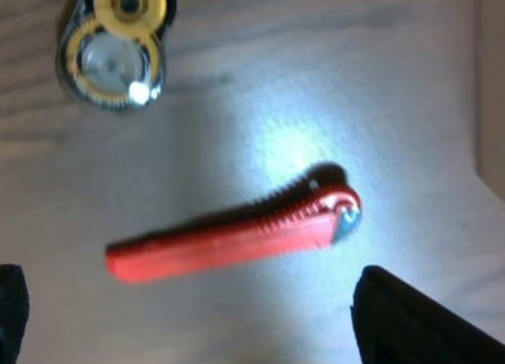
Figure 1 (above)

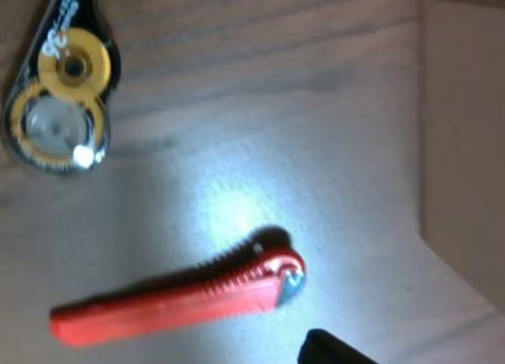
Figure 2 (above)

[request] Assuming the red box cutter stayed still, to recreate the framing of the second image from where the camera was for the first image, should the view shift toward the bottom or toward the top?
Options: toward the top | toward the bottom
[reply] toward the top
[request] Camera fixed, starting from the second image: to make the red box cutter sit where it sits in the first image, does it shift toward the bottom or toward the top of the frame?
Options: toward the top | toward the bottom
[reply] toward the top
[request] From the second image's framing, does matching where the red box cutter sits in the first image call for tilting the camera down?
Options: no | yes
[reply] yes
